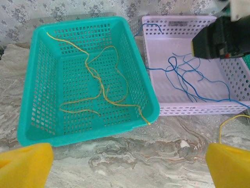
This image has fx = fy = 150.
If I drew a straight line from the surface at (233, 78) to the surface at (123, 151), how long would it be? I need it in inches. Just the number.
14.4
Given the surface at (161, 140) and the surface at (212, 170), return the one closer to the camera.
surface at (212, 170)
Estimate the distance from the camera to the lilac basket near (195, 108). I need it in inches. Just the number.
13.4
